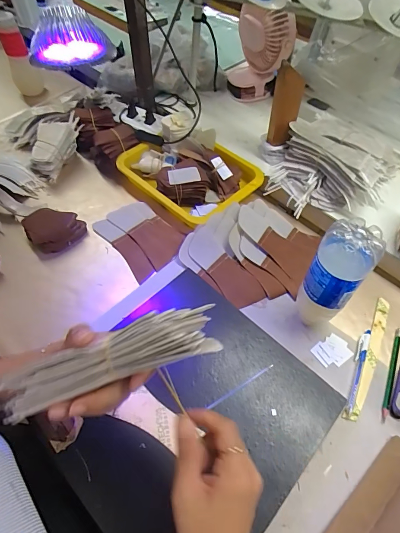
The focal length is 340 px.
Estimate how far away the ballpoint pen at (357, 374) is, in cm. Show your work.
Edges: (367, 329), (348, 416)
Actual size across the line of sight ≈ 12.7 cm
Size in pixels = √((367 − 348)² + (416 − 329)²) = 89 px
Depth = focal length × actual size ÷ size in pixels = 340 × 12.7 ÷ 89 = 48.5 cm
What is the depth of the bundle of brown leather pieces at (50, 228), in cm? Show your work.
Edges: (24, 230), (87, 230)
Actual size across the line of sight ≈ 11.5 cm
Size in pixels = 87 − 24 = 63 px
Depth = focal length × actual size ÷ size in pixels = 340 × 11.5 ÷ 63 = 62.1 cm
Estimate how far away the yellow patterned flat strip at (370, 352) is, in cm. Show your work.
Edges: (381, 297), (351, 420)
Actual size across the line of sight ≈ 18.6 cm
Size in pixels = √((381 − 351)² + (420 − 297)²) = 127 px
Depth = focal length × actual size ÷ size in pixels = 340 × 18.6 ÷ 127 = 49.8 cm
